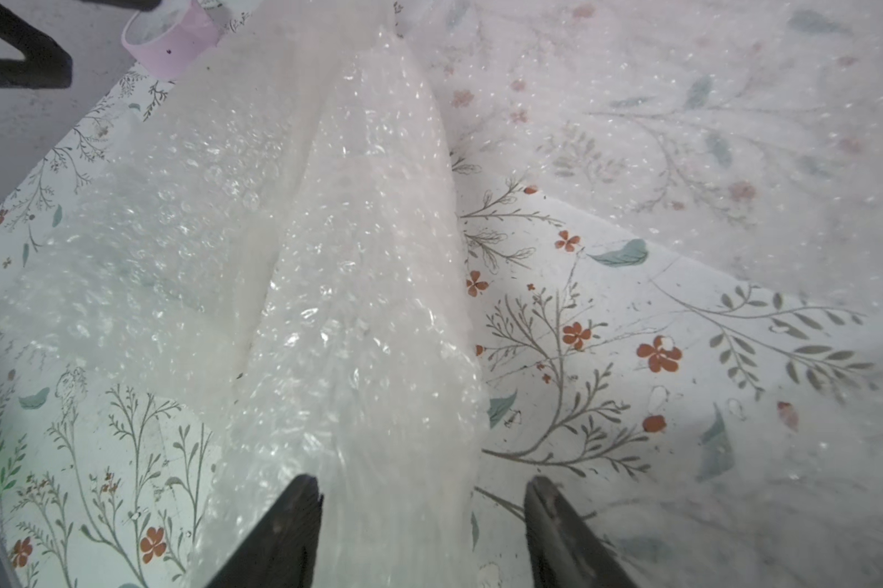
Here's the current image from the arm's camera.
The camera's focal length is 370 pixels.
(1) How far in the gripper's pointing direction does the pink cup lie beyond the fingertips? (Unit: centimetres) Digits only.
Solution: 35.3
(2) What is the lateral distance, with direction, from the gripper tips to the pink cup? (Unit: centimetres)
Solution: 24.0 to the left
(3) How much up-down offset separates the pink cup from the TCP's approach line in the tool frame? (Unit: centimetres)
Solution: 13.2 up
